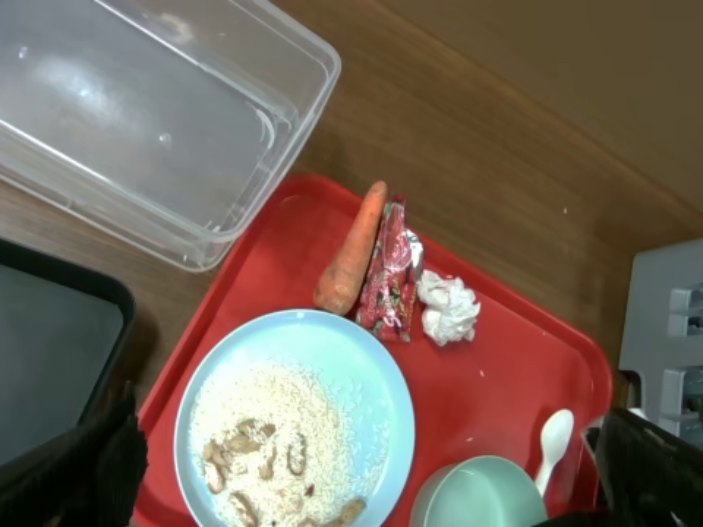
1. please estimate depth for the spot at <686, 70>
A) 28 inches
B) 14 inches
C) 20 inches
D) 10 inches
C
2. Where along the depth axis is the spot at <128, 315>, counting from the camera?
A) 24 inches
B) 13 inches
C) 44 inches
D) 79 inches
B
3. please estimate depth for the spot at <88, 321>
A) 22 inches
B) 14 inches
B
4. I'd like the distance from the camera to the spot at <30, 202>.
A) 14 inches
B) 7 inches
A
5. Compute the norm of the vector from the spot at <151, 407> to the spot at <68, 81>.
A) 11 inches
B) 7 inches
A
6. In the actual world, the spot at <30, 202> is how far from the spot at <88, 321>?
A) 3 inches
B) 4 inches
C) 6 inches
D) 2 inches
B
